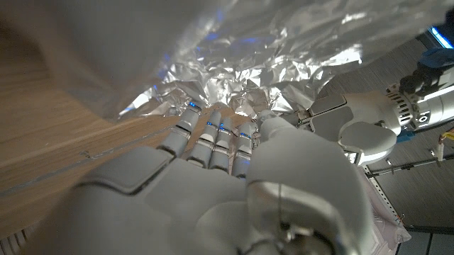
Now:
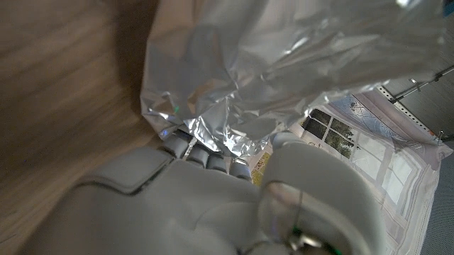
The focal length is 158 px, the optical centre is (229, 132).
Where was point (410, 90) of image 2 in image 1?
[385, 170]
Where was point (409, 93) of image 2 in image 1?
[384, 173]
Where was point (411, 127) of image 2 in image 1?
[378, 203]
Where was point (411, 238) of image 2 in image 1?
out of view
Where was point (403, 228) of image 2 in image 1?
out of view
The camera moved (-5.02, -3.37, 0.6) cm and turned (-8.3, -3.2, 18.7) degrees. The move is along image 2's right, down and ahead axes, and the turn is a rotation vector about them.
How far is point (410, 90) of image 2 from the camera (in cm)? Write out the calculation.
In image 1: (385, 170)
Lens distortion: small
Corrected for the turn = (385, 170) rotated by (8.3, 3.2, -18.7) degrees = (404, 92)
Parallax in x = 404 - 410 = -6 px, too small to triangulate
Depth ≈ 147.2 cm
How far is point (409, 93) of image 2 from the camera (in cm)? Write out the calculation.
In image 1: (384, 173)
Lens distortion: small
Corrected for the turn = (384, 173) rotated by (8.3, 3.2, -18.7) degrees = (403, 96)
Parallax in x = 403 - 409 = -6 px, too small to triangulate
Depth ≈ 149.1 cm
